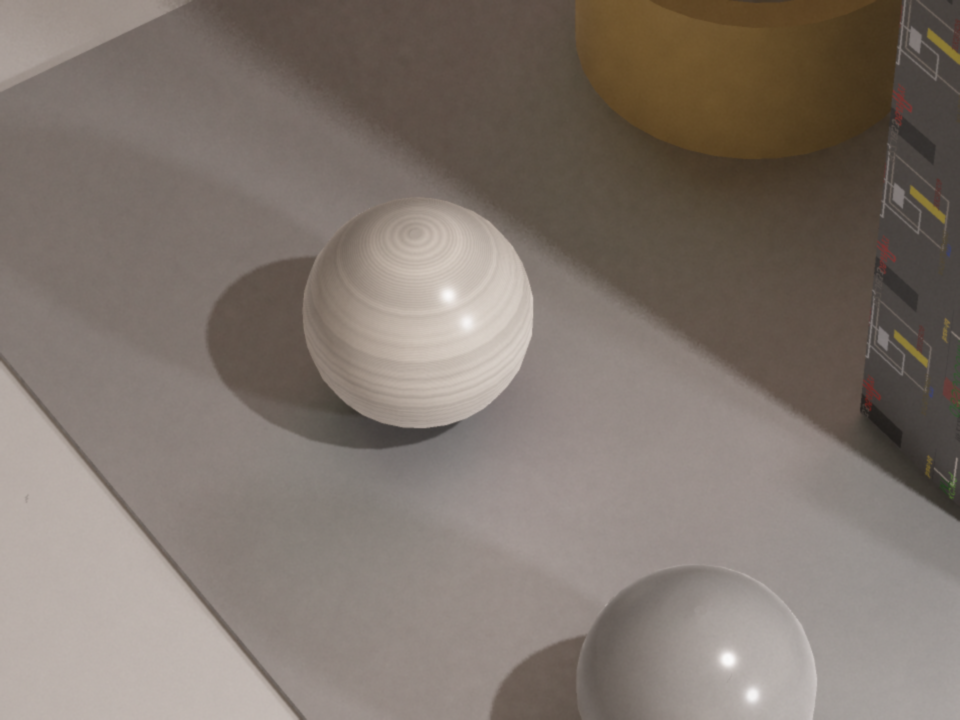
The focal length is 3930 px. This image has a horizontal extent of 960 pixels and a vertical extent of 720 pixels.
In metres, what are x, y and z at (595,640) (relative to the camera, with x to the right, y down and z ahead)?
(0.026, 0.063, 0.883)

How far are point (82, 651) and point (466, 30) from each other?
0.751 ft

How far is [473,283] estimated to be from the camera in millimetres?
943

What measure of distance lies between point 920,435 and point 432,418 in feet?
0.392

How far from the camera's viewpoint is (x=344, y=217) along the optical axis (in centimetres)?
102.7

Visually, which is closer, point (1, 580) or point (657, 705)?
point (657, 705)

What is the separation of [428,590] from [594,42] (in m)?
0.177

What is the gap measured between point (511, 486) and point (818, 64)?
5.63 inches

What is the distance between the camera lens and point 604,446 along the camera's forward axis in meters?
0.975

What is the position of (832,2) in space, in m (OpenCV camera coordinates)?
(0.091, -0.092, 1.010)

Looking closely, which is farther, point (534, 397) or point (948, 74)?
point (534, 397)

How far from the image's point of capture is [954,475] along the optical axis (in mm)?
956

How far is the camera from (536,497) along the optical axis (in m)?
0.965

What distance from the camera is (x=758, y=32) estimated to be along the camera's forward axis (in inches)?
39.59

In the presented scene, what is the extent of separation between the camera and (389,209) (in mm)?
955

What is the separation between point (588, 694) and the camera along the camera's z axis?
88.2cm

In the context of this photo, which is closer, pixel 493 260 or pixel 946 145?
pixel 946 145

